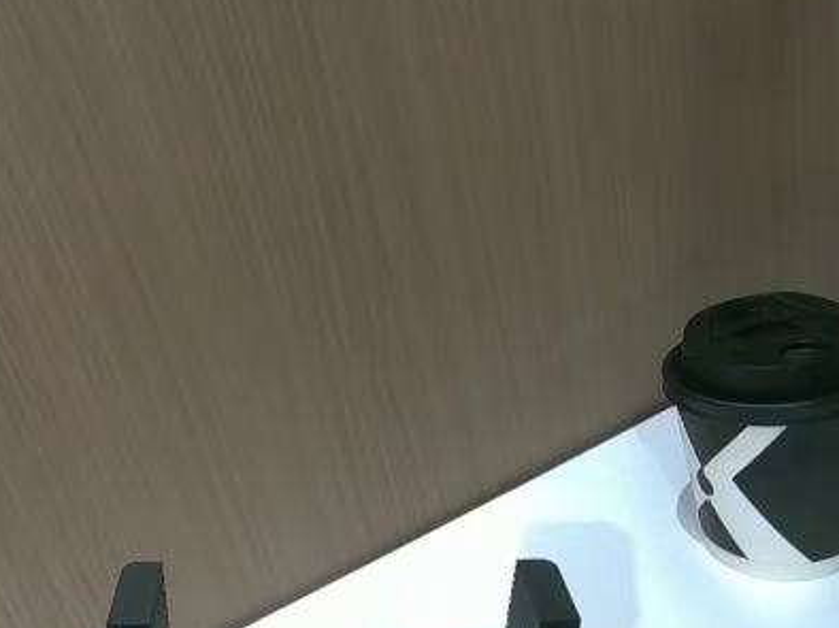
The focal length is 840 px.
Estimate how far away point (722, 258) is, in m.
0.515
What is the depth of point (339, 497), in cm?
44.5
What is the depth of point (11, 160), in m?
0.332
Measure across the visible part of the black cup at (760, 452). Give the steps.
True span ≈ 12.2 cm
Edges: (729, 563), (806, 295)
Apparent span = √((806 − 729)² + (563 − 295)²) = 279 px
